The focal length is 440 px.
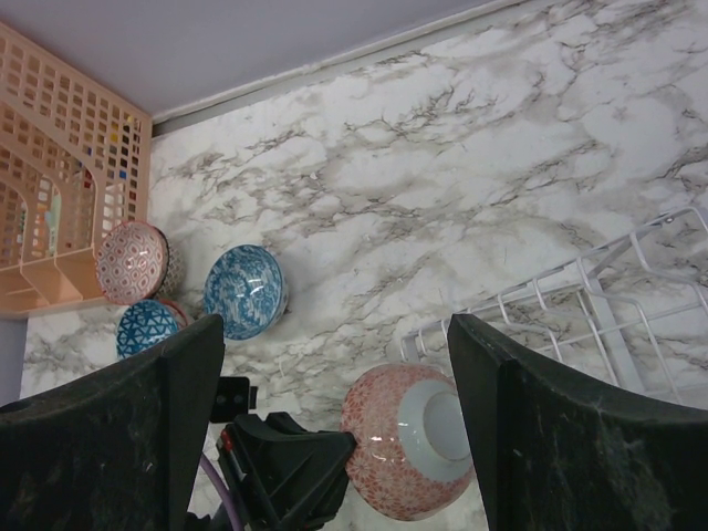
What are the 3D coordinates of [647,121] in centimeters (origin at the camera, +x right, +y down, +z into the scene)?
(30.3, -15.2, 44.7)

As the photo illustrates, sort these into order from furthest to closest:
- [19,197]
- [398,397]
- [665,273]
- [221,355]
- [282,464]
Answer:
[19,197]
[665,273]
[282,464]
[398,397]
[221,355]

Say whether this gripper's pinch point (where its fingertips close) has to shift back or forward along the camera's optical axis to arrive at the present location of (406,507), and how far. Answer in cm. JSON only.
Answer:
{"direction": "forward", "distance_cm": 14.5}

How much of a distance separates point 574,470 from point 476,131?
1.652ft

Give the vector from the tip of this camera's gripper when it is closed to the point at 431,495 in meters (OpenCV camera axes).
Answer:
(0.058, 0.136, 0.144)

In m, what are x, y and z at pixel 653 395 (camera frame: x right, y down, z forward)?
(0.276, 0.119, 0.400)

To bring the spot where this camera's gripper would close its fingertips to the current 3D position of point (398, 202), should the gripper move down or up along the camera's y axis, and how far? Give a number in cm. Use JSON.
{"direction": "up", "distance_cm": 9.8}

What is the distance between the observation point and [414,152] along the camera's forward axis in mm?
544

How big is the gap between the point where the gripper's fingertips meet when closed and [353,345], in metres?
0.38

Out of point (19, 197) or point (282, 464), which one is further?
point (19, 197)

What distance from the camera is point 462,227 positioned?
50.2cm

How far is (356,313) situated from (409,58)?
34.3 cm

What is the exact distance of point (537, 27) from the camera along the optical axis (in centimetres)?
51.3

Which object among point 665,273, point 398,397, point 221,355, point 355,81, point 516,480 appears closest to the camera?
point 516,480

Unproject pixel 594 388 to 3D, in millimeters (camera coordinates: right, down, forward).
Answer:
(45, 23, 81)

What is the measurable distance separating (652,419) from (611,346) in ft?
1.39

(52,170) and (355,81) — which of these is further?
(52,170)

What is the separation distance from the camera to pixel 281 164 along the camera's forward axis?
24.47 inches

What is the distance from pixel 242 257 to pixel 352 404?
0.30 meters

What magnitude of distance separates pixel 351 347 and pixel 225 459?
0.687 ft

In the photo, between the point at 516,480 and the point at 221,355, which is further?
the point at 221,355

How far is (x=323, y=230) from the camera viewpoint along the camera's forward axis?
574mm

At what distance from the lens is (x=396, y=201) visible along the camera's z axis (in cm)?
54.0

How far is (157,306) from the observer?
1.832 ft

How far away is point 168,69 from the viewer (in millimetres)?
644

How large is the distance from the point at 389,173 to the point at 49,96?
0.48 meters

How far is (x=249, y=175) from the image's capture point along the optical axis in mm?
641
